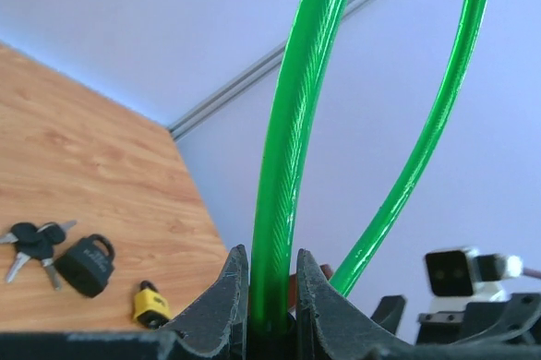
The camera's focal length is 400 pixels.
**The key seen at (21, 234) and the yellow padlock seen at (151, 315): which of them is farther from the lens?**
The yellow padlock.

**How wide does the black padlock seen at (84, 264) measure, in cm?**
5.3 centimeters.

